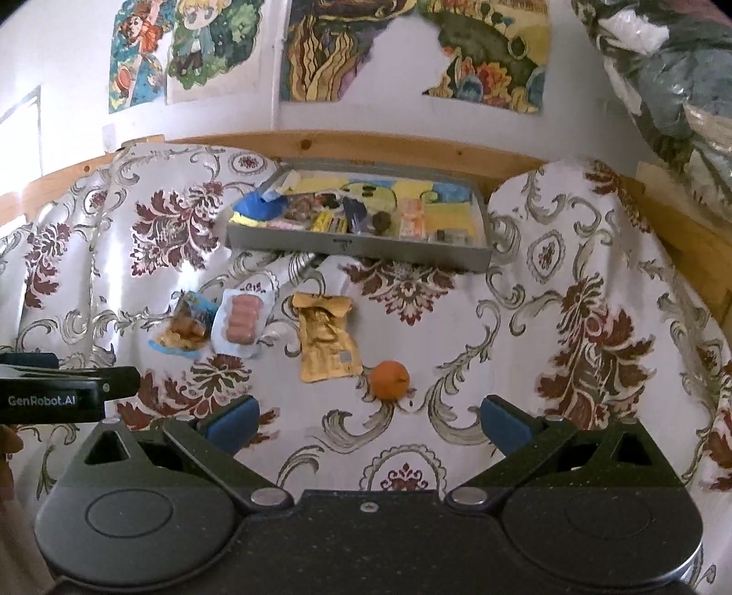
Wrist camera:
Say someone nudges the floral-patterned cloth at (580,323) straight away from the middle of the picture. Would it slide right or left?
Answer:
Right
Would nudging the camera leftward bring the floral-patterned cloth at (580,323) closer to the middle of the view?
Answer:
No
